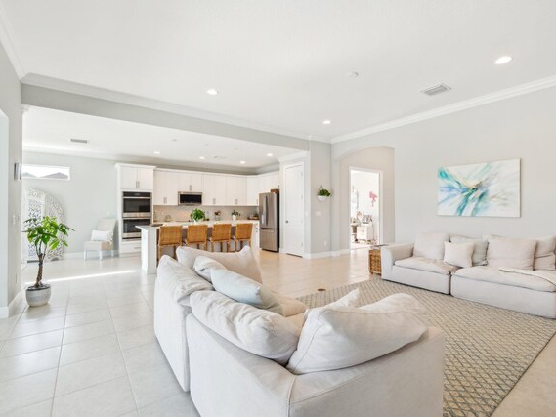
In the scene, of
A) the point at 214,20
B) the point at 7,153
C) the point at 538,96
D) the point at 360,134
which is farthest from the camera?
the point at 360,134

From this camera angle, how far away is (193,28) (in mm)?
2754

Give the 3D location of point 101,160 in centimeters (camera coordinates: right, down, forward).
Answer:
(-465, -126, 746)

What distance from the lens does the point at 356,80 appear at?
12.5ft

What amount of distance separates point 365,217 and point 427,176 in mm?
5996

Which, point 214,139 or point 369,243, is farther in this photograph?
point 369,243

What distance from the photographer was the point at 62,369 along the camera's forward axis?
86.2 inches

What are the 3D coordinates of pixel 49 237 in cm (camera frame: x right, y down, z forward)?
(-284, 36, 353)

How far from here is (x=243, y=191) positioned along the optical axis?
9.80 meters

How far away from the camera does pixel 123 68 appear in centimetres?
351

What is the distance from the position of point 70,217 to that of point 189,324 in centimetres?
707

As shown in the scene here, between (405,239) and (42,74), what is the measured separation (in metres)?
6.23

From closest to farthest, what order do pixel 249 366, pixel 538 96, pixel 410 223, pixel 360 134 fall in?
pixel 249 366
pixel 538 96
pixel 410 223
pixel 360 134

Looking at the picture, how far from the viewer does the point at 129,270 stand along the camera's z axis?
5.62 m

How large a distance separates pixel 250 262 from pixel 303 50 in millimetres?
2362

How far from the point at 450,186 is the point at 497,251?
4.36 ft

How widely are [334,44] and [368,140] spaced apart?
3.47m

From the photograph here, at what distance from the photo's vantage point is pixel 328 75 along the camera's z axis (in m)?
3.69

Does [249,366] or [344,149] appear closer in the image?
[249,366]

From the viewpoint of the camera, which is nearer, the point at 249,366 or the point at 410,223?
the point at 249,366

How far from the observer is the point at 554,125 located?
3.77 metres

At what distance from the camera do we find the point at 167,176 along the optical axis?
8.31 m

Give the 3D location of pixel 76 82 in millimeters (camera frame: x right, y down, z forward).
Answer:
(-2759, -1729, 3890)
